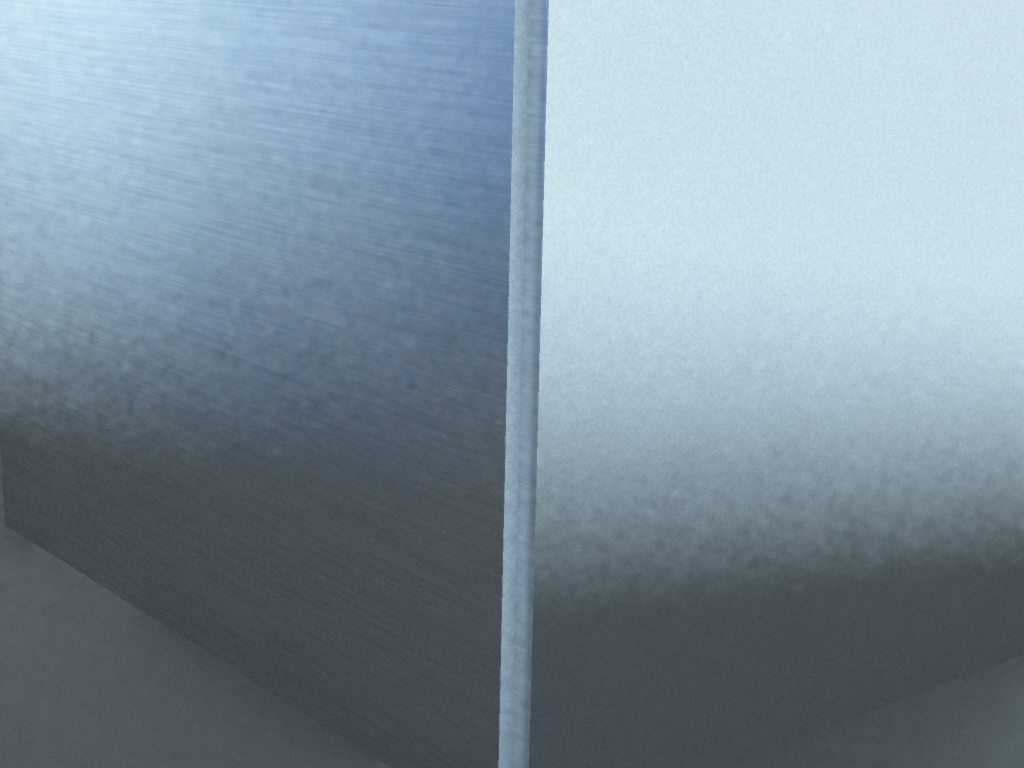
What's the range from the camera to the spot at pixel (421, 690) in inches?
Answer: Depth: 15.8 inches.
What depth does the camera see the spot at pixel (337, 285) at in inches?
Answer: 16.0 inches from the camera.
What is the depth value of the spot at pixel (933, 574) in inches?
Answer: I'd estimate 18.0 inches.
